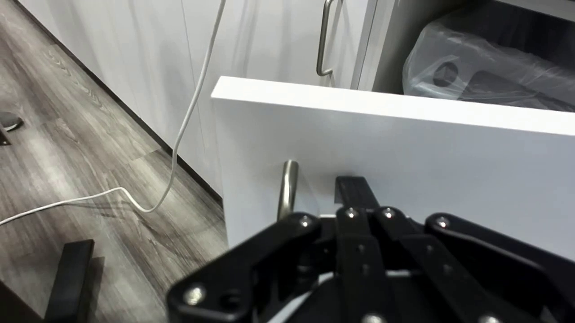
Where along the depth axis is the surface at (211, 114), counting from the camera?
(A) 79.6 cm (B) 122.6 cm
A

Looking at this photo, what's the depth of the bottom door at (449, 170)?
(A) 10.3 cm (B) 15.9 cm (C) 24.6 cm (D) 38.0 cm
B

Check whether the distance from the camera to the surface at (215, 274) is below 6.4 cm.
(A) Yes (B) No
B

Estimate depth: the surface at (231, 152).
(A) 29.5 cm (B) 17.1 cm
B

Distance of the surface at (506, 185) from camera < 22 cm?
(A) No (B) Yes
B

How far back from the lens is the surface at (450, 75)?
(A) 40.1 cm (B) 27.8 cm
A

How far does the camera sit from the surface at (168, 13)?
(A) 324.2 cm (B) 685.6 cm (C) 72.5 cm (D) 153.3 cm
C

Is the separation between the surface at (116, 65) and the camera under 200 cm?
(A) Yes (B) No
A

